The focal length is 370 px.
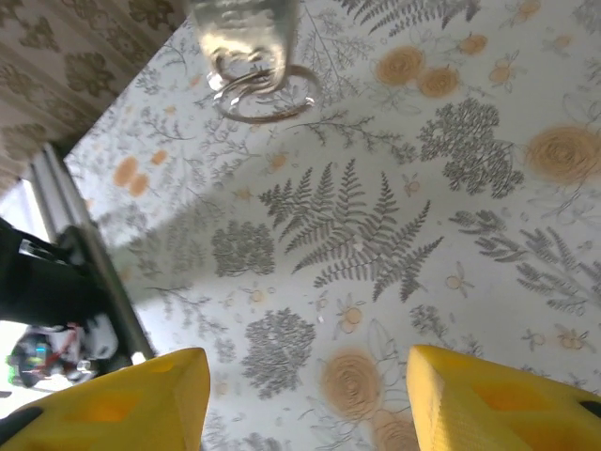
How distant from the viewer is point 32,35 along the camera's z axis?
491 millimetres

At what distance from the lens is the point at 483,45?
0.911 feet

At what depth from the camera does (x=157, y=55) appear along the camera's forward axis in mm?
513

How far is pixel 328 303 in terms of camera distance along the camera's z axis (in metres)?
0.26

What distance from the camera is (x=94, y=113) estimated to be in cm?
58.8

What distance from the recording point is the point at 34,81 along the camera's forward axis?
0.52m

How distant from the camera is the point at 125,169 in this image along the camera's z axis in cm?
44.1

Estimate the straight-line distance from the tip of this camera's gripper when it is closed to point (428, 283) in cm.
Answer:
15.9

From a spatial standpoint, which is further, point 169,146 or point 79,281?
point 169,146

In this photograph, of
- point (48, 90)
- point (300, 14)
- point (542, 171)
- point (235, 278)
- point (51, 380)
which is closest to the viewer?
point (542, 171)

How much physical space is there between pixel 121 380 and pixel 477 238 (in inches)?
8.42

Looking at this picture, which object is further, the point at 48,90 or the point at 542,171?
the point at 48,90

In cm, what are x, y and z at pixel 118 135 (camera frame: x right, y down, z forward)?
(-24.2, -11.7, 47.8)

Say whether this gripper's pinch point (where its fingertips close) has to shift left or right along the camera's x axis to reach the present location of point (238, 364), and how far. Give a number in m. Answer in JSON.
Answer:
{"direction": "left", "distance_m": 0.050}

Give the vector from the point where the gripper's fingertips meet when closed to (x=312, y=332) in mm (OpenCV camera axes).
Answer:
(5, 39, 162)

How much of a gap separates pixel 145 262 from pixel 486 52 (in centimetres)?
35.1

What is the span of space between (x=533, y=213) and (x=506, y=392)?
0.594 feet

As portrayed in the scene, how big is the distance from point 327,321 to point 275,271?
0.198 feet

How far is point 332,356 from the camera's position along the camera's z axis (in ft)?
0.79

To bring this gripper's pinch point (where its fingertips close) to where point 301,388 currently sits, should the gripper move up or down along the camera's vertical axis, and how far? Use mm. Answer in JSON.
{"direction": "down", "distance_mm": 73}

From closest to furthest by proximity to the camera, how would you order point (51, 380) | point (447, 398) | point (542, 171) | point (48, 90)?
point (447, 398) → point (542, 171) → point (51, 380) → point (48, 90)

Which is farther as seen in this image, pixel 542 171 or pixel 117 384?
pixel 542 171

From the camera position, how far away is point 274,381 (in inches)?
10.01

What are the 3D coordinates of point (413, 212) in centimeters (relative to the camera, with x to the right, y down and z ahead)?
(7.6, -0.9, 25.4)

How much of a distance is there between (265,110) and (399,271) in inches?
8.40

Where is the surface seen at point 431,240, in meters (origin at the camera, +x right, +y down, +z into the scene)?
(0.084, 0.010, 0.241)

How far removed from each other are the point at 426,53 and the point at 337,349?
0.802 ft
